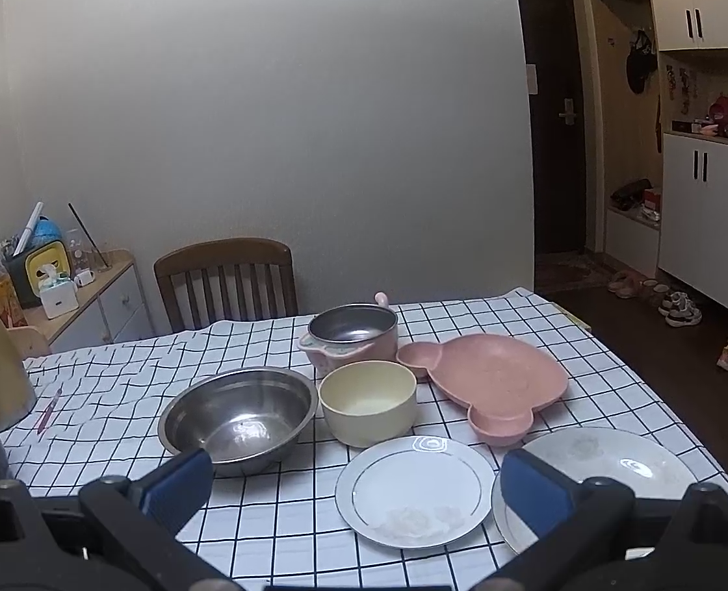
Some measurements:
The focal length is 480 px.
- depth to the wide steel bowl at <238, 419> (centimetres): 57.9
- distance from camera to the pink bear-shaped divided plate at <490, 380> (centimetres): 60.9
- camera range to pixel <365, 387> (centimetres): 58.1
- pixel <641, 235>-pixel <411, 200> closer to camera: pixel <411, 200>
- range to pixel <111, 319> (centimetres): 118.6
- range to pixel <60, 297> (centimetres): 97.6
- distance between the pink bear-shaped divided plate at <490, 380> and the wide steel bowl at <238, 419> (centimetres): 32.8
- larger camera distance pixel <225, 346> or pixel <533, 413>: pixel <225, 346>
